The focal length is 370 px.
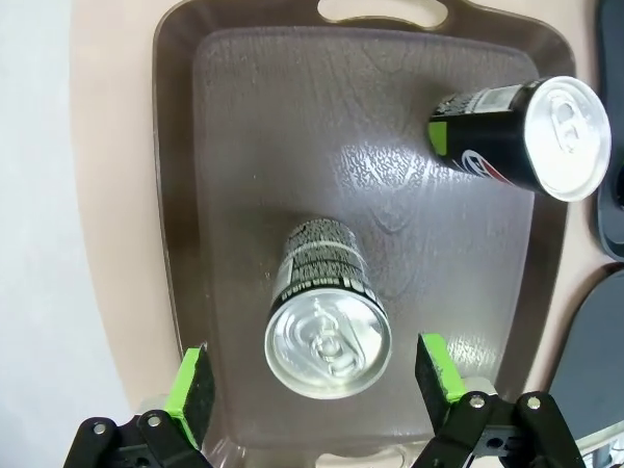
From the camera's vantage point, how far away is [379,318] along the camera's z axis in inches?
5.66

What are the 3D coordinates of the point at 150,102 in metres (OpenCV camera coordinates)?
(-0.108, -0.089, 0.225)

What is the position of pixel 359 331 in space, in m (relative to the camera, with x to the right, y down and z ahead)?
(0.019, 0.038, 0.144)

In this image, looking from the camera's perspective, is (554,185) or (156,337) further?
(156,337)

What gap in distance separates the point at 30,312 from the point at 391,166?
1.082ft

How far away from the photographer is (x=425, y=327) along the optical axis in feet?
0.92

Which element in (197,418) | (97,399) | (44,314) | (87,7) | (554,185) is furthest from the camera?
(97,399)

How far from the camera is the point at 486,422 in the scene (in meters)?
0.08

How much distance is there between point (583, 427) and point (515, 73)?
1.422 ft

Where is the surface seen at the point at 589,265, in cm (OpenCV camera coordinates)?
(25.1, 2.6, 27.5)

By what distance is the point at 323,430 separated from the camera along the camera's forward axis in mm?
309

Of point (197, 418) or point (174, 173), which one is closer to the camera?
point (197, 418)

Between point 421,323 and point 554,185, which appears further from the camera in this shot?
point 421,323

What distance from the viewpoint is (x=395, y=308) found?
27.3 cm

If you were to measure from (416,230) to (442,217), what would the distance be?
0.83 inches

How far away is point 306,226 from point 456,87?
138mm

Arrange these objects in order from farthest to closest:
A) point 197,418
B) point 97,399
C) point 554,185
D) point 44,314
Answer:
point 97,399 > point 44,314 > point 554,185 > point 197,418

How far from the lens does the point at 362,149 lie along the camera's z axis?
0.24 m

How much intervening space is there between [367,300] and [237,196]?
5.30 inches

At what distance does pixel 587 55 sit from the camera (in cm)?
22.1

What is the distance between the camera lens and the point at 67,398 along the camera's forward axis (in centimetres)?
29.9

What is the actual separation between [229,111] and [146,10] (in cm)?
9.7

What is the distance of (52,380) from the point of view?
292 millimetres
